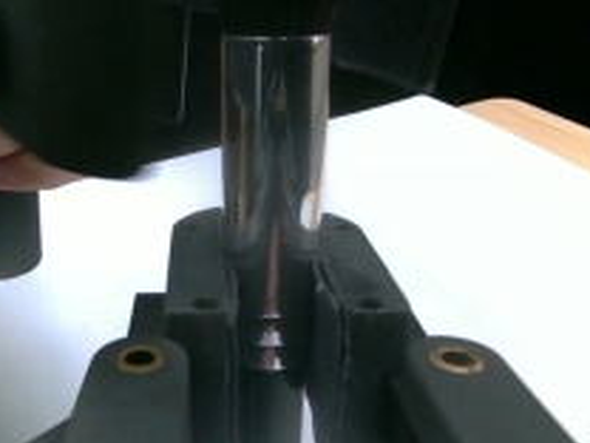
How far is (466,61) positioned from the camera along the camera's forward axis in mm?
1581

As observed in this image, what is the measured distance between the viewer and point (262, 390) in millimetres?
84

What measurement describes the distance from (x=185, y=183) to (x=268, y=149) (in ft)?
1.498

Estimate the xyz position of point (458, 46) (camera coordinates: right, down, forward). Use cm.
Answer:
(39.1, -42.6, 157.4)

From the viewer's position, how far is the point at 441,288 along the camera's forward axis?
38.3cm

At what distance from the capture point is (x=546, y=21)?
1.386 m

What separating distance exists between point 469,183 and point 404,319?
439 millimetres

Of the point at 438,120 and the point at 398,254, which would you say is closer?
the point at 398,254

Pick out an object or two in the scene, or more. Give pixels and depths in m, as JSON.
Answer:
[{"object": "silver ferrule", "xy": [276, 126], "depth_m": 0.070}]

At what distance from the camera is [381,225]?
0.445 metres

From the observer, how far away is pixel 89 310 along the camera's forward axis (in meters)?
0.375

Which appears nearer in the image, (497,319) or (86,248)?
(497,319)

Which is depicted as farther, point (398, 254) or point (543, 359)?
point (398, 254)

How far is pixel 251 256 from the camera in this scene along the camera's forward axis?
0.076m

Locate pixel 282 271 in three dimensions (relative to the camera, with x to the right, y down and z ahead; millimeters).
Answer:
(-2, 6, 77)

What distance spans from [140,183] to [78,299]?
16.0cm

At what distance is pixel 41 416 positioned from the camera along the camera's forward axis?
302mm
